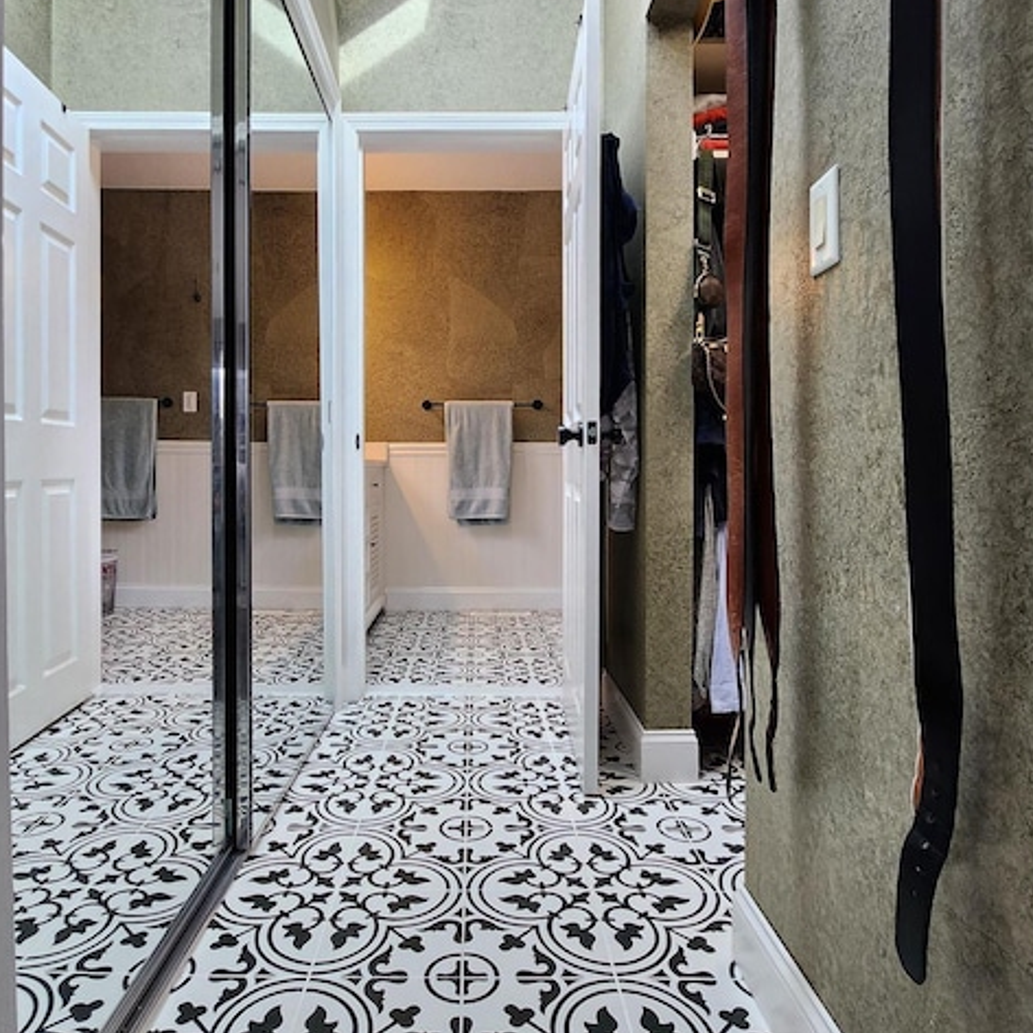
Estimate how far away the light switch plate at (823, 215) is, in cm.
100.8
